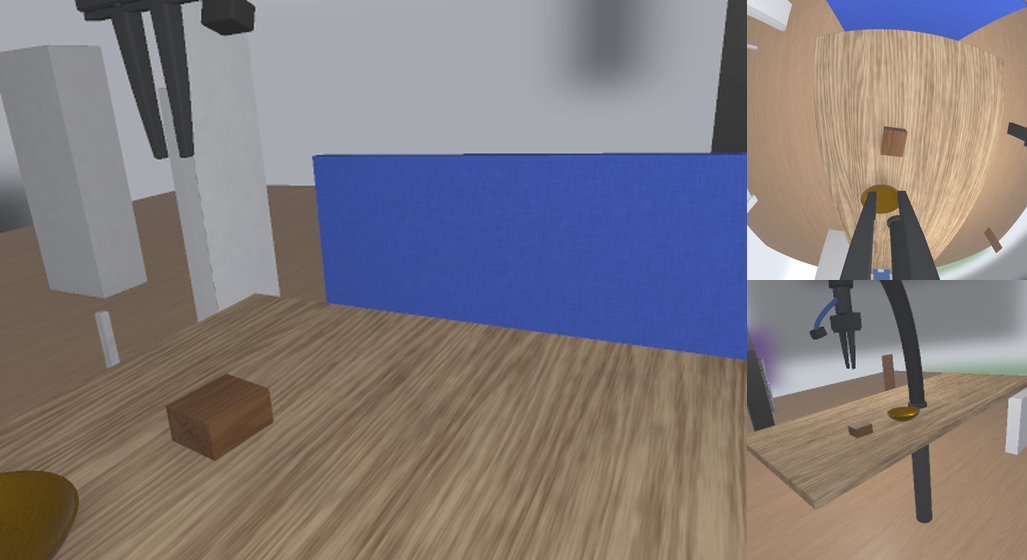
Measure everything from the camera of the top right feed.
Let me know the depth of the spot at pixel x=1005, y=120. Report lengths in mm.
Answer: 1041 mm
Let me know the depth of the block located at x=893, y=142. Report lengths in mm.
Answer: 327 mm
Let me know the depth of the spot at pixel x=1006, y=57. Report lengths in mm.
Answer: 803 mm
Let me know the depth of the spot at pixel x=941, y=98. Report lengths in mm.
Answer: 330 mm
Let me know the depth of the bowl located at x=883, y=197. Report lengths in mm.
Answer: 426 mm
Let me know the depth of the spot at pixel x=856, y=126. Report lengths in mm.
Answer: 344 mm
Which is further off, the spot at pixel x=815, y=231 or the spot at pixel x=835, y=114?
Answer: the spot at pixel x=815, y=231
Compute the norm of the vector from the bowl located at x=883, y=197 to the block located at x=893, y=142. Report lengths in mm.
Answer: 223 mm
